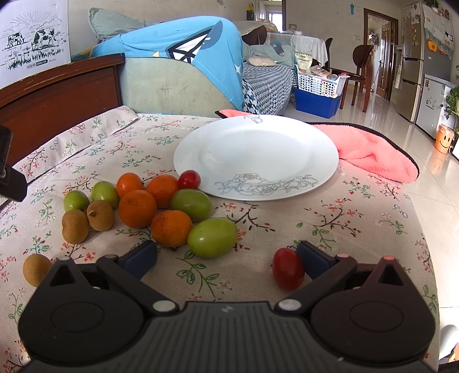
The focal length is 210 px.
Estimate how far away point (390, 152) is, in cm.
22.9
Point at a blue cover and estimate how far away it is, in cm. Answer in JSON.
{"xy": [210, 60], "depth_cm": 38.0}
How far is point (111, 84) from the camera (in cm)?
43.4
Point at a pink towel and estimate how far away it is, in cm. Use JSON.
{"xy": [370, 149], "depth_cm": 24.6}
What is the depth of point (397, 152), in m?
0.22
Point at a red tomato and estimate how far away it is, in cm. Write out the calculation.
Location: (189, 179)
Opposite edges: (178, 179), (200, 179)
Apparent span = 200 - 178 = 22 px
True span ~ 2.1 cm
Depth = focal length * true span / apparent span = 210 * 2.1 / 22 = 20.0 cm
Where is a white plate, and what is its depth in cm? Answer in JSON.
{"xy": [255, 155], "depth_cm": 27.1}
